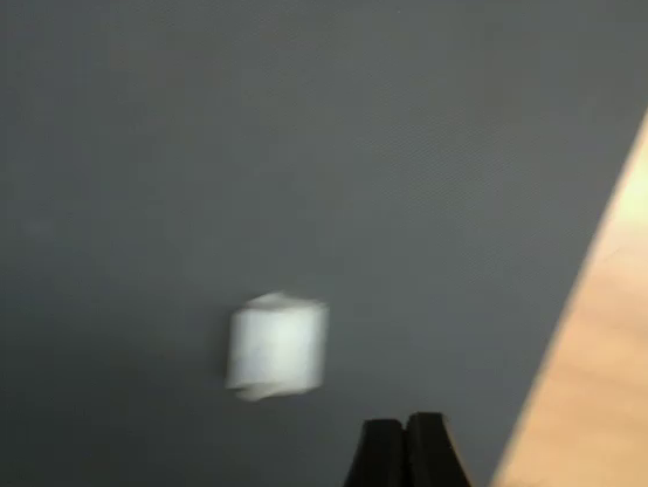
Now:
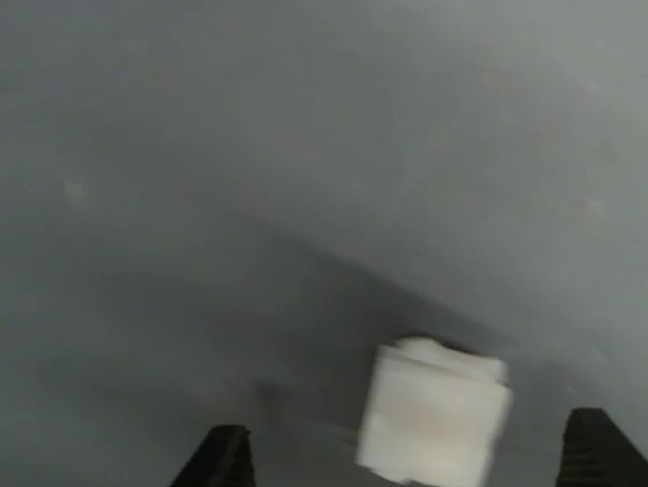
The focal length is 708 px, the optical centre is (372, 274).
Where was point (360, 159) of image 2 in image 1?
[217, 188]
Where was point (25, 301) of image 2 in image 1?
[5, 310]
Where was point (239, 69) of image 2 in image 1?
[140, 145]
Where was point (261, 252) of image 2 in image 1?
[162, 254]
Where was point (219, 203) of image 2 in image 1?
[133, 225]
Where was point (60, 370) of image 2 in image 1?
[28, 359]
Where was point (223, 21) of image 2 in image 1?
[130, 120]
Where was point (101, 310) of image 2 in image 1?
[58, 309]
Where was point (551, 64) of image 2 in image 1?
[313, 126]
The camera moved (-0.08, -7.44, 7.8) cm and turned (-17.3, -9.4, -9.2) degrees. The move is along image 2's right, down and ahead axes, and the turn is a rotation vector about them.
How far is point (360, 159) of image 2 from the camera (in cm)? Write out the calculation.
Same point in image 1: (217, 188)
Lens distortion: small
Without the rotation = (217, 188) rotated by (17.3, 9.4, 9.2) degrees = (362, -56)
Parallax in y = -56 − 159 = -215 px
Pixels from centre = -56 − 274 = -330 px
Depth = (focal length × move down − pixels from centre × move ahead) ÷ parallax = (708 × (-7.44) − (-330) × 7.8) ÷ (-215) = (-5267.52 − (-2574)) ÷ (-215) = -2693.52 ÷ (-215) = 12.5 cm
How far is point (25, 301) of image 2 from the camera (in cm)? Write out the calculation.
Same point in image 1: (5, 310)
Lens distortion: small
Without the rotation = (5, 310) rotated by (17.3, 9.4, 9.2) degrees = (146, 48)
Parallax in y = 48 − 301 = -253 px
Pixels from centre = 48 − 274 = -226 px
Depth = (focal length × move down − pixels from centre × move ahead) ÷ parallax = (708 × (-7.44) − (-226) × 7.8) ÷ (-253) = (-5267.52 − (-1762.8)) ÷ (-253) = -3504.72 ÷ (-253) = 13.9 cm
